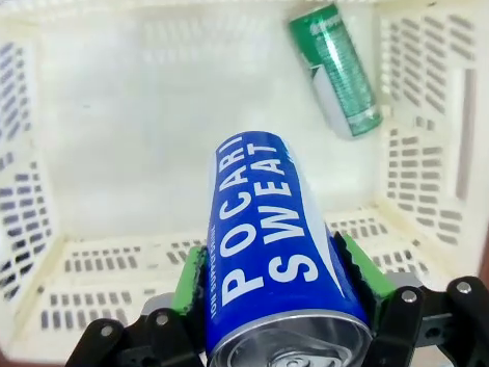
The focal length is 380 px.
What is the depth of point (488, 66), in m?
0.226
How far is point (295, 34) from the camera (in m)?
0.343
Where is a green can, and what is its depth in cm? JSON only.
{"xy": [335, 70], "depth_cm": 33.8}
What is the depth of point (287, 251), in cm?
11.2
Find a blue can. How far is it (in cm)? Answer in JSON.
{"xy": [271, 231], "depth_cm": 12.1}
